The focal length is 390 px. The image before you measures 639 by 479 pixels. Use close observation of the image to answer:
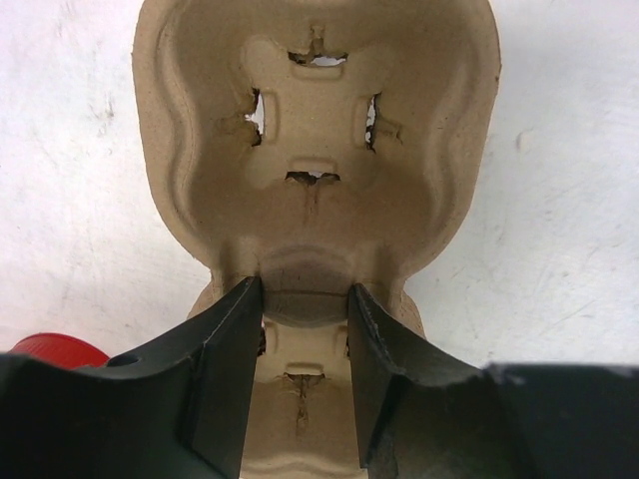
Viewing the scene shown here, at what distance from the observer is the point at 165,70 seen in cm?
11.3

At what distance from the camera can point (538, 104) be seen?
0.18 meters

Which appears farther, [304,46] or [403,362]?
[304,46]

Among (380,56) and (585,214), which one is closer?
(380,56)

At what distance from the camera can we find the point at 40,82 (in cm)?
21.1

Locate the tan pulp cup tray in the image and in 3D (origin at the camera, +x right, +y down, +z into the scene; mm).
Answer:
(311, 120), at (-2, -47, 149)

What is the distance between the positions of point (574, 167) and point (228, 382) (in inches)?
7.67

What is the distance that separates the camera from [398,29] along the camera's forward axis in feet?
0.39

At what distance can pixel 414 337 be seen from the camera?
91 mm

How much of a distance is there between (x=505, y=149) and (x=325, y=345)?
13.1 cm

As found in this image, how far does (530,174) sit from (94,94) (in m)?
0.23

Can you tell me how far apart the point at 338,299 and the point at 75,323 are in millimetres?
232

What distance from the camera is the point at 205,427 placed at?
0.08 meters

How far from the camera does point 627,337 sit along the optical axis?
0.23m

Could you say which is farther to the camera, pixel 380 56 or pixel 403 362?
pixel 380 56

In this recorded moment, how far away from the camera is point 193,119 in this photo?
0.12 m

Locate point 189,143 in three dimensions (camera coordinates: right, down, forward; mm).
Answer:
(-41, -32, 125)

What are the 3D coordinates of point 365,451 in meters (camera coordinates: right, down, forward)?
(0.011, 0.045, 0.085)
